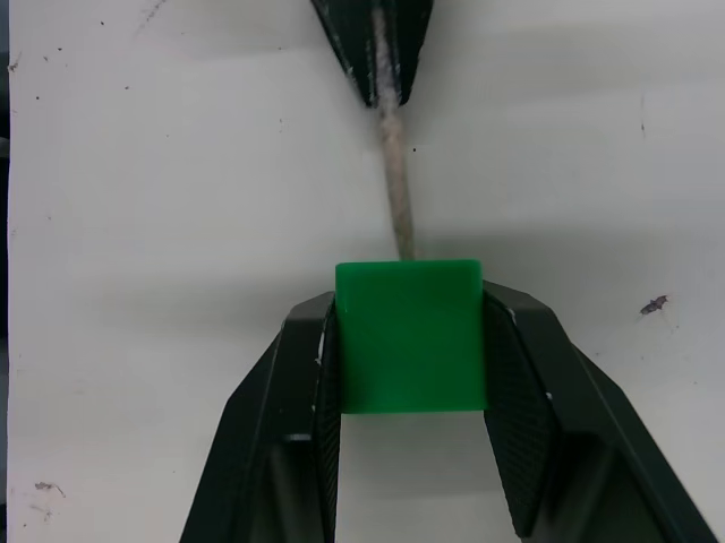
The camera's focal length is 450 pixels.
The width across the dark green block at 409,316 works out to 1.0in.
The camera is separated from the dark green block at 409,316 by 3.2in.
